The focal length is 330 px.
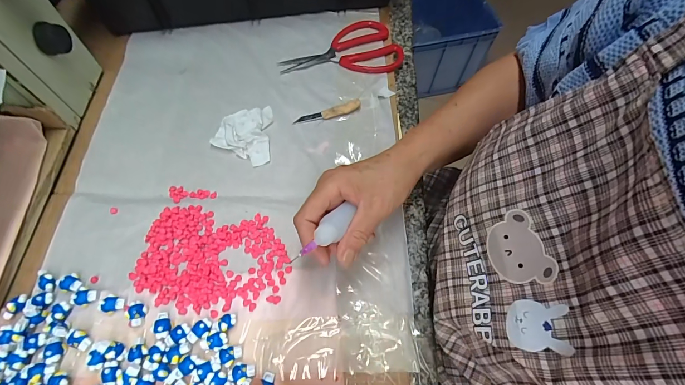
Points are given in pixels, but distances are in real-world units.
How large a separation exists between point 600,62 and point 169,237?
0.390m

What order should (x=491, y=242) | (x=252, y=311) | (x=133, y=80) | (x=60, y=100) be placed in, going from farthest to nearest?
(x=133, y=80)
(x=60, y=100)
(x=252, y=311)
(x=491, y=242)

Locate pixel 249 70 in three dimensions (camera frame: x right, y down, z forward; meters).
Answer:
(-0.126, -0.166, 0.450)

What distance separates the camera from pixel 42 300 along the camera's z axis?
11.80 inches

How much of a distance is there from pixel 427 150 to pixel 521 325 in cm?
15.9

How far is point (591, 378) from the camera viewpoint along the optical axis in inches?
7.03

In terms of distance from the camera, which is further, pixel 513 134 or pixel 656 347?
pixel 513 134

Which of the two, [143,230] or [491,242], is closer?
[491,242]

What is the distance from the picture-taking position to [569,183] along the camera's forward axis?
0.216 meters

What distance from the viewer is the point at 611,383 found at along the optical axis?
17.1 cm

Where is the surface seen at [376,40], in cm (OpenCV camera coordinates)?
(4.8, -21.8, 47.5)

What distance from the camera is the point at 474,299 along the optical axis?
0.796ft

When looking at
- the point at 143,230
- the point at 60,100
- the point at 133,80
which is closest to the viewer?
the point at 143,230

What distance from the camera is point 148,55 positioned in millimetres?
460

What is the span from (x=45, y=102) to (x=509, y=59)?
1.685ft

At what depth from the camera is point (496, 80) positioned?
0.366m

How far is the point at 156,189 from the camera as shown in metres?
0.365

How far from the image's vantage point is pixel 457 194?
28.4 cm

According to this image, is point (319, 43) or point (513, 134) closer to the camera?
point (513, 134)

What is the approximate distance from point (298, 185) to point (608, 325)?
281 millimetres

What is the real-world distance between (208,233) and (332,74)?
259 mm

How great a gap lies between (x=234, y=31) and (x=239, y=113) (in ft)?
0.561

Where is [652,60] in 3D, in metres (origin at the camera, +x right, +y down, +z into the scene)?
(0.181, -0.077, 0.192)
